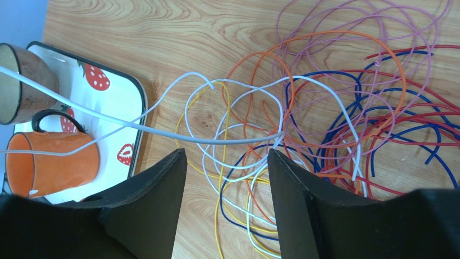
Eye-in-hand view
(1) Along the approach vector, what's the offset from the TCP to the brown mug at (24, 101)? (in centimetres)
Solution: 16.8 cm
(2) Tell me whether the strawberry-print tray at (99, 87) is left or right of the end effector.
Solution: left
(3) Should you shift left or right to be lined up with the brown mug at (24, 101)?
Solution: left
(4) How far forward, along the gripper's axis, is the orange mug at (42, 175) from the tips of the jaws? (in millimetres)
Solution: 54 mm
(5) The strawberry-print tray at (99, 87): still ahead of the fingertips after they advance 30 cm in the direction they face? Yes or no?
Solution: no
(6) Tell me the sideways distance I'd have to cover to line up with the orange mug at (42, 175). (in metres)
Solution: left: 0.229 m
